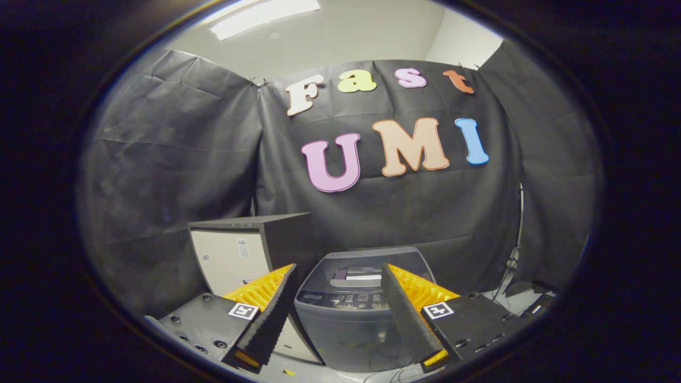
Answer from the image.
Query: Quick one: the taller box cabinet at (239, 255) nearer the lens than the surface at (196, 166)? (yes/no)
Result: Yes
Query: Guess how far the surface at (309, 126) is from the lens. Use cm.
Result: 85.3
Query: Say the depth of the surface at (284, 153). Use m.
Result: 0.877
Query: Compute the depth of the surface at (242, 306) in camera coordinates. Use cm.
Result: 6.5
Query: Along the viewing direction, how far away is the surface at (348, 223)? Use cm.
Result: 80.2
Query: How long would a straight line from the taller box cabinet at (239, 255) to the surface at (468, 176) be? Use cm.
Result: 98.4
